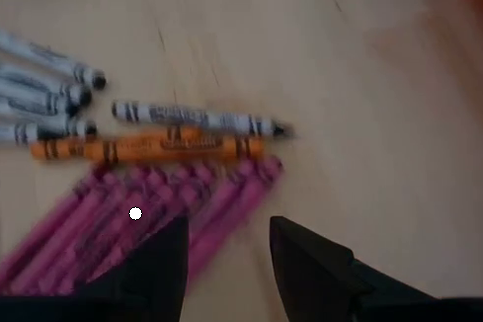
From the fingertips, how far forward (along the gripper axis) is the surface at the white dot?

3.3 cm.

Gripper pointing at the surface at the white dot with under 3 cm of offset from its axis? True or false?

False.

